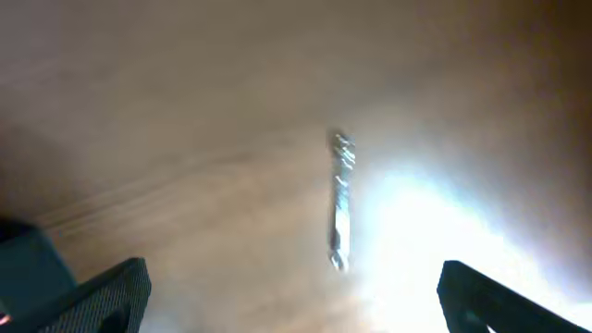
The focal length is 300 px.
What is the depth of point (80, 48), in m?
0.317
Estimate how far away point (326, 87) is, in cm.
33.8
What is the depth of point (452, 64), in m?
0.340
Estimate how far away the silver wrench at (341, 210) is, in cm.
38.5
